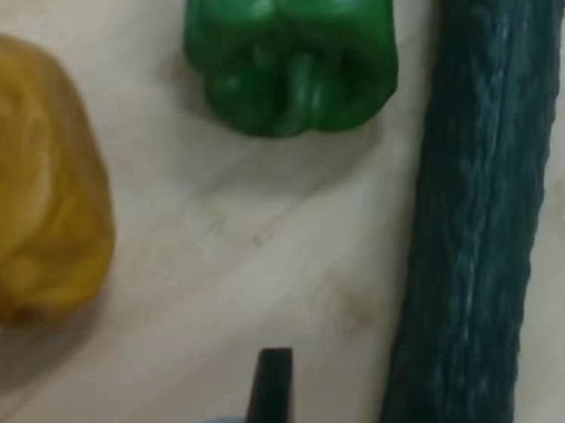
the spot at pixel (130, 318) distance to camera (cm): 28.9
the spot at pixel (210, 345) distance from viewpoint (cm): 28.4
3D distance between the spot at pixel (174, 133) and the spot at pixel (508, 319) (cm): 13.1
line length the spot at pixel (58, 417) to the spot at pixel (210, 345) (cm): 4.9
the spot at pixel (381, 183) camera distance (cm): 30.0
the spot at pixel (508, 319) camera depth (cm): 24.5
the spot at pixel (58, 417) depth (from camera) (cm): 28.0
